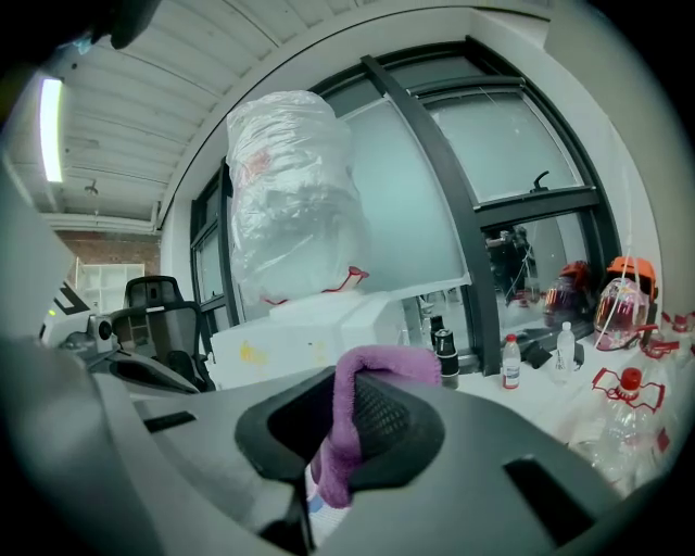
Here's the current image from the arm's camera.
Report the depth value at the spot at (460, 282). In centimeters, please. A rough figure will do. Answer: About 64 cm from the camera.
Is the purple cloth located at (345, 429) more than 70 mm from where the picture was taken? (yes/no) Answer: yes
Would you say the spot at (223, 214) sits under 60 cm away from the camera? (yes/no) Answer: no
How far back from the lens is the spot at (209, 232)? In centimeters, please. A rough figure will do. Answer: It's 146 cm away.
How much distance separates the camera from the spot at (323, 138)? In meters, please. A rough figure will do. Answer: Maybe 0.22 m.
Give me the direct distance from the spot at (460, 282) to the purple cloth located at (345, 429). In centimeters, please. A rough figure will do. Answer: Around 76 cm.
